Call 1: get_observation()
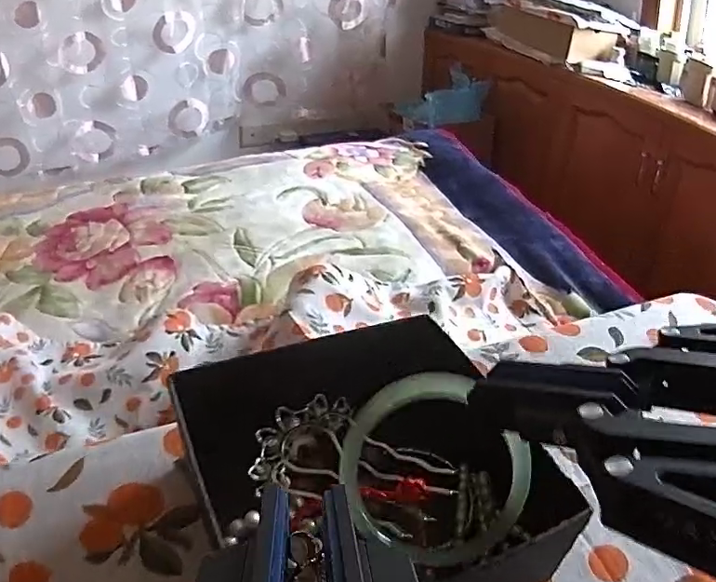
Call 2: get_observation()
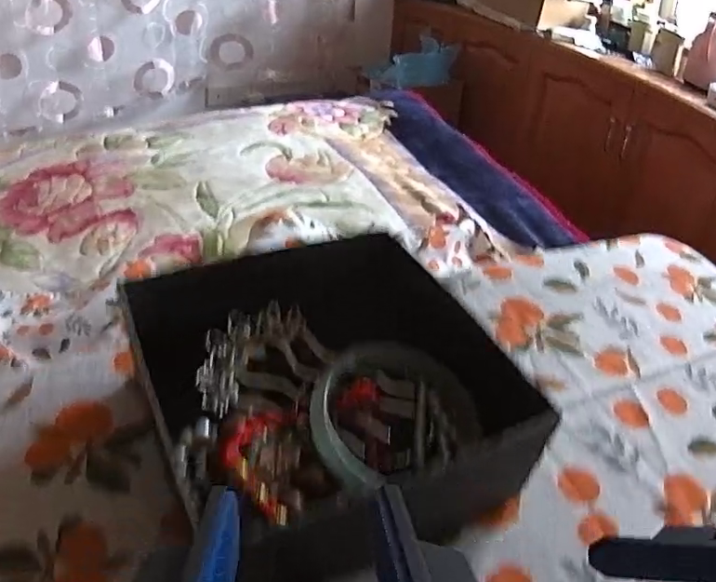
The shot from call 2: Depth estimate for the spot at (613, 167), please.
4.7 ft.
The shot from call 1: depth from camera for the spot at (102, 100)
5.7 ft.
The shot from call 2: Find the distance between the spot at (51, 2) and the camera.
4.9 ft.
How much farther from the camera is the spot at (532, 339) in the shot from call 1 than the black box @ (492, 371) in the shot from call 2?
0.5 ft.
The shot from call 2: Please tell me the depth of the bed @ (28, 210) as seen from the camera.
2.9 ft.
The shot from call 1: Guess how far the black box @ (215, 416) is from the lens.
0.8 ft.
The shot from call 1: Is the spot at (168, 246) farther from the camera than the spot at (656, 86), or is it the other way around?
The spot at (656, 86).
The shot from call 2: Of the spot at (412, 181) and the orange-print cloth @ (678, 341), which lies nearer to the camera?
The orange-print cloth @ (678, 341).
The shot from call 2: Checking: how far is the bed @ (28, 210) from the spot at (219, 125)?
1.6 ft.
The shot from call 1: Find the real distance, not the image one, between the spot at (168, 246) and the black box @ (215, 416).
2.6 ft.
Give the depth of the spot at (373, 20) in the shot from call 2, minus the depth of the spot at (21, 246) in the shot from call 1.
3.6 ft.
